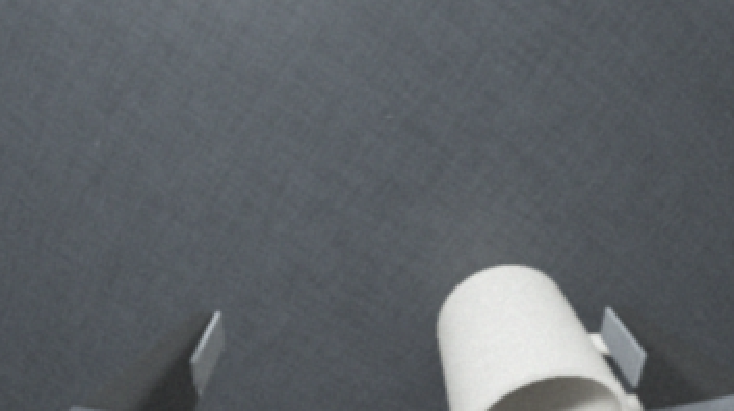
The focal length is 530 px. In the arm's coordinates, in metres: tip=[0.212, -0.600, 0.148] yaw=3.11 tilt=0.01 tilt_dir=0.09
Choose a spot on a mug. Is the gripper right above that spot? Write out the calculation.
Mug: pixel (520, 345)
Spot straight below the gripper: (400, 185)
Error right in the picture ≈ 0.043 m
Error up in the picture ≈ -0.041 m
Picture right, in the arm's axes = (cos(yaw), sin(yaw)) = (cos(3.11), sin(3.11)) = (-1.000, 0.032)
Picture up, in the arm's axes = (-sin(yaw), cos(yaw)) = (-0.032, -1.000)
Move = error right × picture right + error up × picture up = 0.043 × (-1.000, 0.032) + (-0.041) × (-0.032, -1.000) = (-0.042, 0.042) m
New position = tip + move = (0.212, -0.600) + (-0.042, 0.042) = (0.170, -0.558) m
Distance to move = √((-0.042)² + 0.042²) = 0.059 m
Lined up (within 0.02 m)? 0.059 ≥ 0.02, so no
